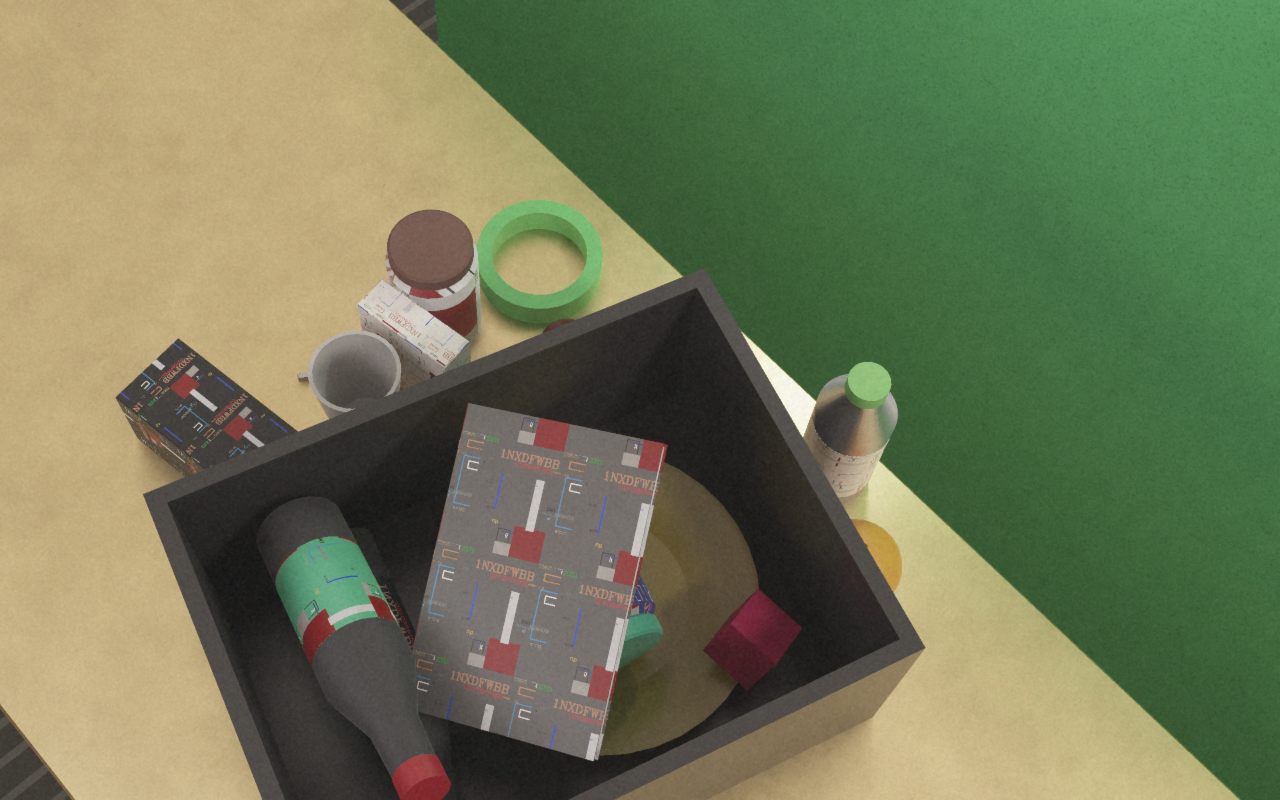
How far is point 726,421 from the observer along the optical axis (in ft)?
3.736

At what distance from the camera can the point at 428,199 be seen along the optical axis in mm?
1299

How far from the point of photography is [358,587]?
1003mm

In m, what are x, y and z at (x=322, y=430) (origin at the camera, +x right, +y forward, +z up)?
(-0.205, 1.018, -0.020)

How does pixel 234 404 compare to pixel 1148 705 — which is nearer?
pixel 234 404

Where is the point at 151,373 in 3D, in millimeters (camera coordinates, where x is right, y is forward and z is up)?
(-352, 1135, 19)

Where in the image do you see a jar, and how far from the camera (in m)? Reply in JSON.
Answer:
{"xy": [437, 268], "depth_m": 1.135}

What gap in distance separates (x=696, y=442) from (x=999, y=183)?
0.367 meters

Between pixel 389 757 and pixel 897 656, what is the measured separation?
1.035ft

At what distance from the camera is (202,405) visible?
1127 mm

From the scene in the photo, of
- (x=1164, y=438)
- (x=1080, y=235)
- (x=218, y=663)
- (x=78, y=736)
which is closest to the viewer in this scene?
(x=218, y=663)

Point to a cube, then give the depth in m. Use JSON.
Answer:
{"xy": [752, 639], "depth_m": 1.063}

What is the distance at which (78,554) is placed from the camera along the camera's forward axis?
3.767 ft

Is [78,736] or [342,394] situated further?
[342,394]

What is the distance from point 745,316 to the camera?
1.885 meters

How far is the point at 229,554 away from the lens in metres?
1.100

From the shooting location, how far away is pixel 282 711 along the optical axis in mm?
1104

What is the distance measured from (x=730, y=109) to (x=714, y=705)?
0.729 m

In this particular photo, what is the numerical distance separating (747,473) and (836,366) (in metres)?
0.669
